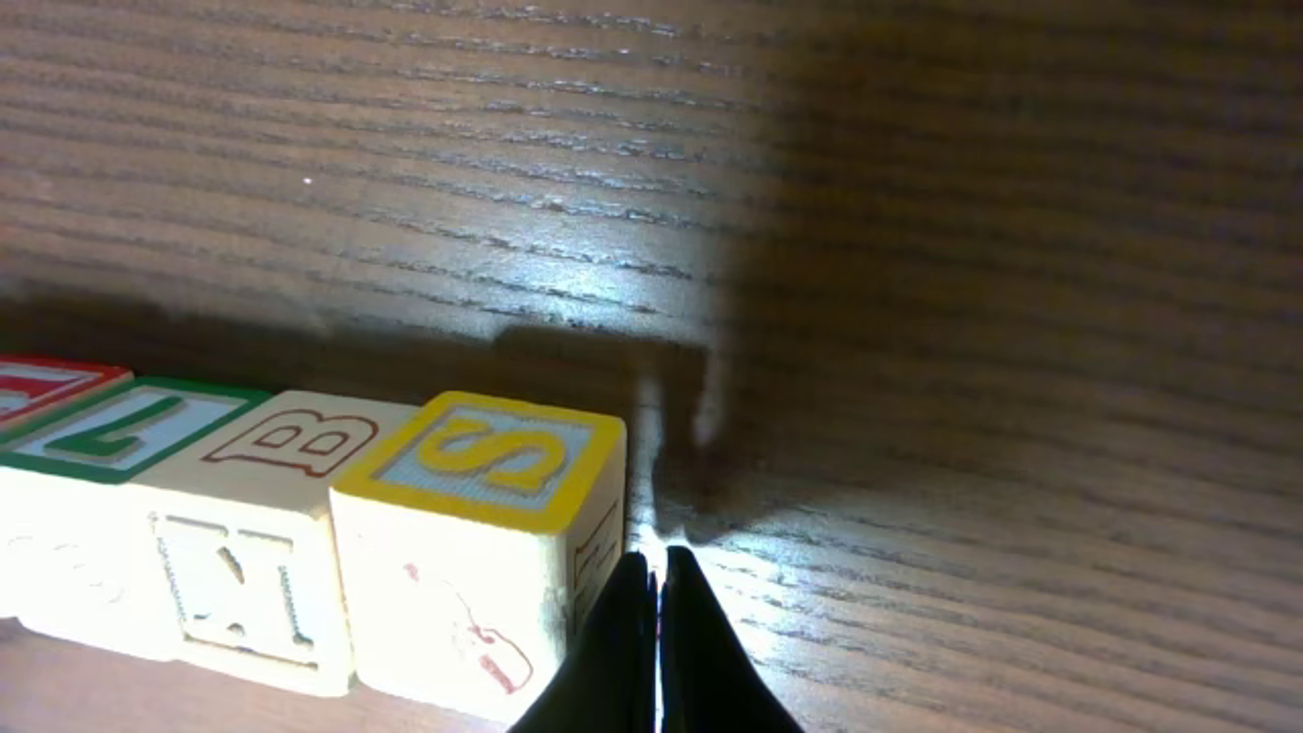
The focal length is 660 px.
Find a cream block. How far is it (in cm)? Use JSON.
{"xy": [237, 491], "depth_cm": 8.2}
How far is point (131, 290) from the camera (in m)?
0.110
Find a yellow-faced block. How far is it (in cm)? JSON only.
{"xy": [477, 505], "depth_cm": 7.6}
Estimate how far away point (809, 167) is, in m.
0.080
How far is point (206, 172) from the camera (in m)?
0.099
